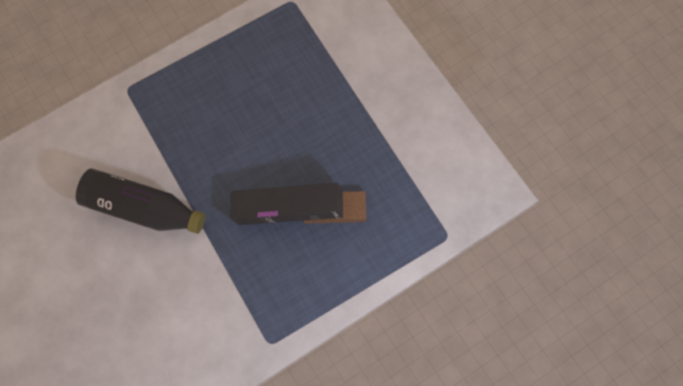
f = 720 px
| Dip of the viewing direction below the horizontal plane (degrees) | 73° |
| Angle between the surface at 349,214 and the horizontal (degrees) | 0° |
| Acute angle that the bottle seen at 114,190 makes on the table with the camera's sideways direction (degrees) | 18° |
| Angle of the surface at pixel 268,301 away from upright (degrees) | 90° |
